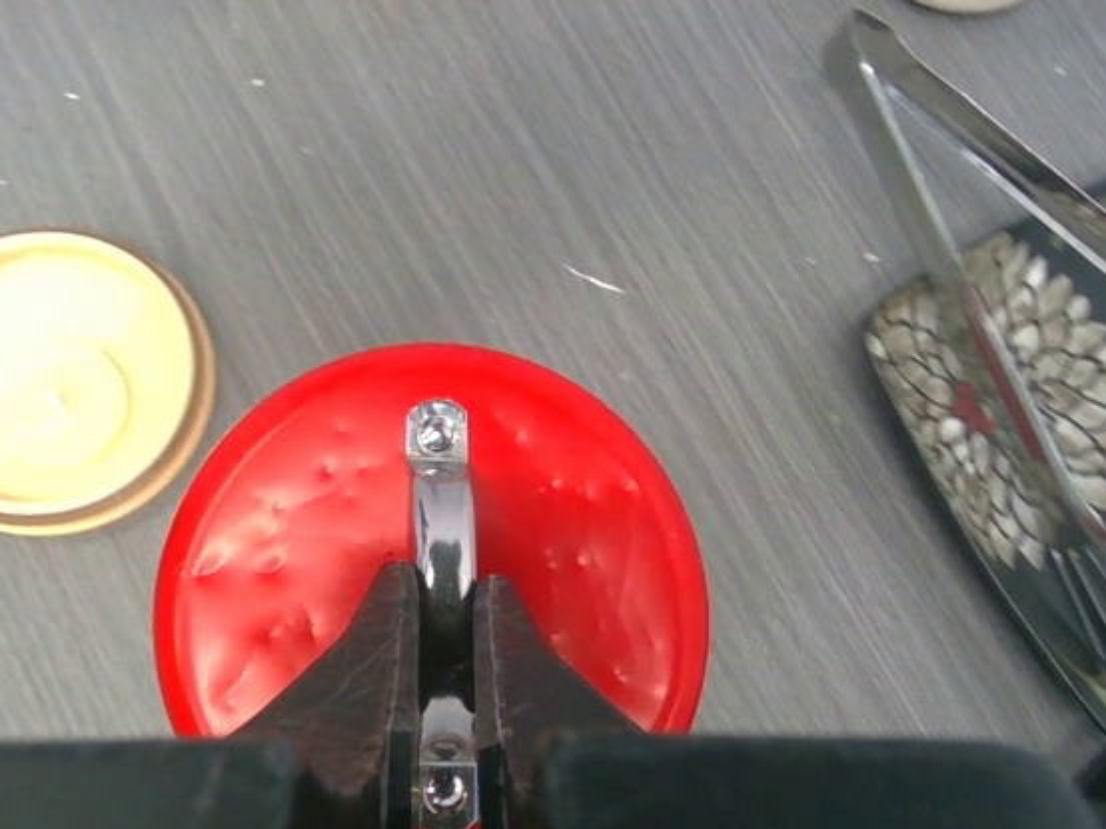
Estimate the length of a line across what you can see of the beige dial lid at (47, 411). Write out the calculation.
Physical span ~ 11.2 cm
Edges: (47, 232), (47, 534)
Span in the image = 534 - 232 = 302 px
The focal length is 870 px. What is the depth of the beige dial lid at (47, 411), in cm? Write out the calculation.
Depth = focal length * physical span / span in the image = 870 * 11.2 / 302 = 32.3 cm
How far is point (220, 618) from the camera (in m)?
0.15
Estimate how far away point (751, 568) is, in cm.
33.3
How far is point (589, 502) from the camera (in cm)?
16.3
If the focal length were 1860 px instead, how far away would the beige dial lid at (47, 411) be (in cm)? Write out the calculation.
Depth = focal length * physical span / span in the image = 1860 * 11.2 / 302 = 69.0 cm
